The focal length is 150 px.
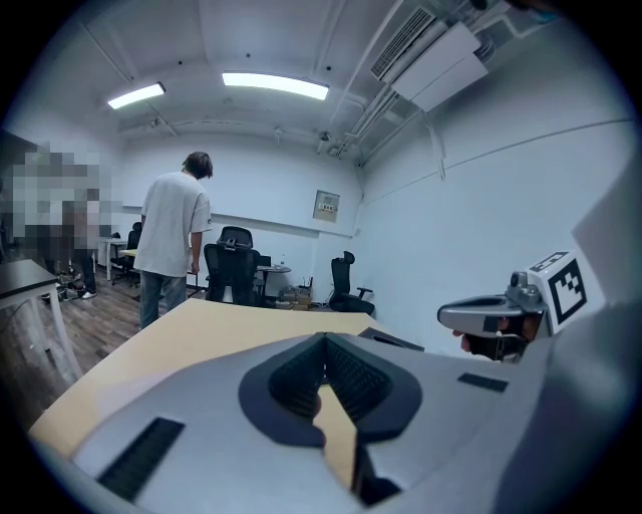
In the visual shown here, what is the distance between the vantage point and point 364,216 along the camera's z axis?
8.766ft

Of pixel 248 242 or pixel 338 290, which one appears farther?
pixel 338 290

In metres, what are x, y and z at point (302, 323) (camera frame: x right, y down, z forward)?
(-0.088, 0.295, 0.655)

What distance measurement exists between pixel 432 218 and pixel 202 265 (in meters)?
3.44

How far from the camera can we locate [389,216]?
2.02 meters

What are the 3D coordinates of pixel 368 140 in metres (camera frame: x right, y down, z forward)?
(0.827, -2.100, 2.196)

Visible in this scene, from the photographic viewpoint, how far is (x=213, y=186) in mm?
2207

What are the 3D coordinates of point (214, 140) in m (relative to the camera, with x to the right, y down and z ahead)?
(-2.060, -2.288, 2.082)

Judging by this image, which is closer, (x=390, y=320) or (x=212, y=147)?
(x=390, y=320)

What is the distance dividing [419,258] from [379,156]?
80.39 inches

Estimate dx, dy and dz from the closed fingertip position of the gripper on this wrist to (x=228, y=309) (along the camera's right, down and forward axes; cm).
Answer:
(-44.9, 18.6, 52.0)

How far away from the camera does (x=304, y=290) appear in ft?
8.70

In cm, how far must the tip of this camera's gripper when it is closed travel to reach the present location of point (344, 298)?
187.3

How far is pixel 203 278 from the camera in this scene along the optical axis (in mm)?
2290

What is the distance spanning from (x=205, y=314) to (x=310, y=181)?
2.70 m

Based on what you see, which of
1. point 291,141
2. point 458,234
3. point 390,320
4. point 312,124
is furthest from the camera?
point 291,141

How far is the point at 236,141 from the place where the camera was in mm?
2199

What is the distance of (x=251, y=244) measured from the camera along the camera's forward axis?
1343mm

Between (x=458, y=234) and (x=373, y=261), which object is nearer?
(x=458, y=234)

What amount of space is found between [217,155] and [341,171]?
241.2cm

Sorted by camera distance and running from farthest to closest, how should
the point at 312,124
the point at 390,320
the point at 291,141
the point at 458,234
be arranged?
the point at 291,141
the point at 312,124
the point at 390,320
the point at 458,234

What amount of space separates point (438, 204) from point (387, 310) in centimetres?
139.6

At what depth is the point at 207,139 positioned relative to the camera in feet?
6.69

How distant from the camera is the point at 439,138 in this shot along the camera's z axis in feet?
3.88

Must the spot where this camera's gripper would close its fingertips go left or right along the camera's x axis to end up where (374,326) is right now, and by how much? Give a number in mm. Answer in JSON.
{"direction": "right", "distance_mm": 267}

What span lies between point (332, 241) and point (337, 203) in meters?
0.74

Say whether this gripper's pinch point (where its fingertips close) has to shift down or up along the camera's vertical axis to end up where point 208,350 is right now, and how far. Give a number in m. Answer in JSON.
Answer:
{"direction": "down", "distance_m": 0.218}
